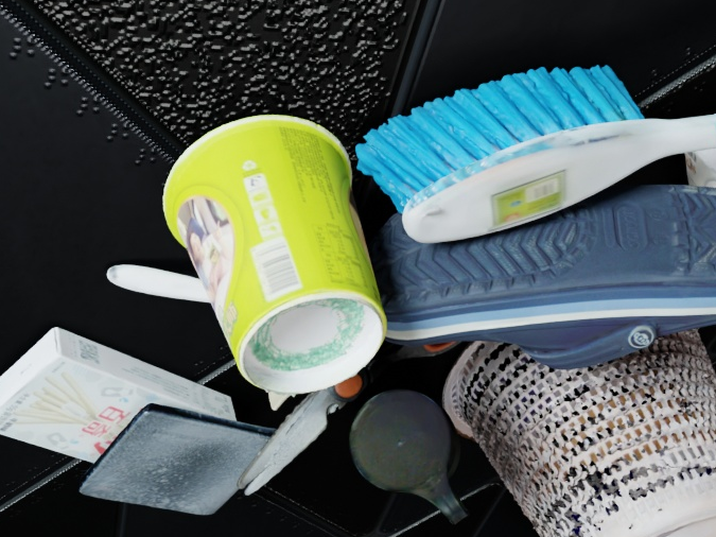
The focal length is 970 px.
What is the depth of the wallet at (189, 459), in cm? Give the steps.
Edges: (81, 493), (273, 432)
True span ≈ 14.4 cm
Apparent span = √((273 - 81)² + (493 - 432)²) = 201 px
Depth = focal length · true span / apparent span = 970 · 14.4 / 201 = 69.5 cm
